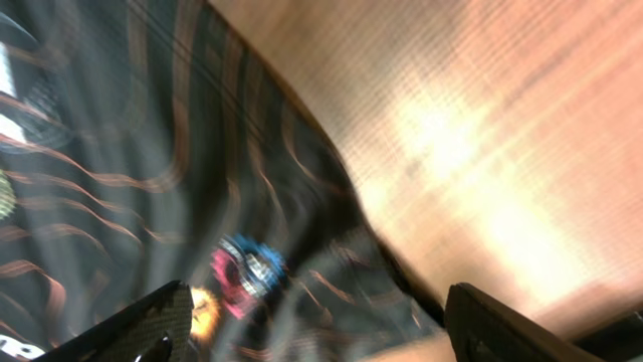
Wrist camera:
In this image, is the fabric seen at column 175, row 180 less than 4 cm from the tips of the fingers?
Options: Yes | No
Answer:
No
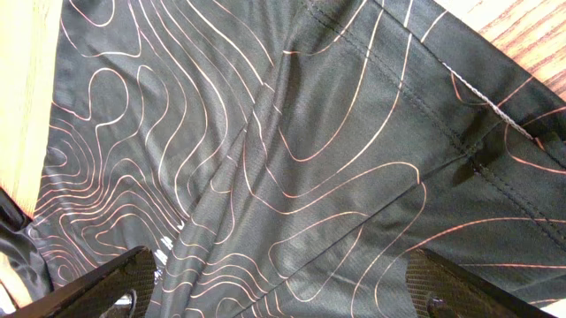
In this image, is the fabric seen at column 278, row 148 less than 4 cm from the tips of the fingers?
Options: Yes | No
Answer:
No
